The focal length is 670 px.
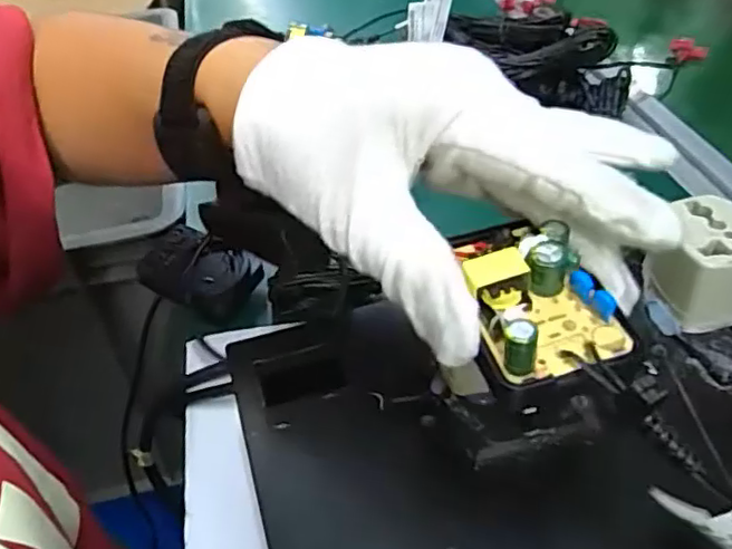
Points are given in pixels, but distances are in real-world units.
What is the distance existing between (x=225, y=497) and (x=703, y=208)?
21.2 cm

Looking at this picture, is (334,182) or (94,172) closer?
(334,182)

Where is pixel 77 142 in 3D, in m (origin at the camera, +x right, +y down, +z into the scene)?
(-0.139, -0.064, 0.319)

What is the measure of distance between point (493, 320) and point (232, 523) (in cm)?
14.6

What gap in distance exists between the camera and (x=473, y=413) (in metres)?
0.223

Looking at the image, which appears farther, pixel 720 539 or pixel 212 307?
pixel 212 307

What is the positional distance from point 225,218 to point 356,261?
0.113 m

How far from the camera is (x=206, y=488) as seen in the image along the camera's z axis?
0.273 m

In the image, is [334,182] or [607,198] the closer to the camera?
[607,198]

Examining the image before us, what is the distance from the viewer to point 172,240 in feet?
1.187

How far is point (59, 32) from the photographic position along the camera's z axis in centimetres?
30.2

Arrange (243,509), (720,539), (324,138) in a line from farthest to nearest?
(243,509) > (324,138) > (720,539)

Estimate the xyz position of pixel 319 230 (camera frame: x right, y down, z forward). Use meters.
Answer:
(-0.014, -0.014, 0.207)

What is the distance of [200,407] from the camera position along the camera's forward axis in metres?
0.305

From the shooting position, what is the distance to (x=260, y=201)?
11.08 inches

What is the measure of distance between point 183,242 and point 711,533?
0.912 ft

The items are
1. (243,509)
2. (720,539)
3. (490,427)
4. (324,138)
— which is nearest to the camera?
(720,539)

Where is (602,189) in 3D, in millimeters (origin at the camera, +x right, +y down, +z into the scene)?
(60, -22, 175)

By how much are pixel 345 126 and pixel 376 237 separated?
33 millimetres

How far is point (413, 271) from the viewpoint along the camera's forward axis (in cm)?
19.0

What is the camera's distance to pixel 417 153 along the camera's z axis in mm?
191

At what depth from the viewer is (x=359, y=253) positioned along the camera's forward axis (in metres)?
0.200

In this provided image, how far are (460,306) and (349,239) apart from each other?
0.040 m
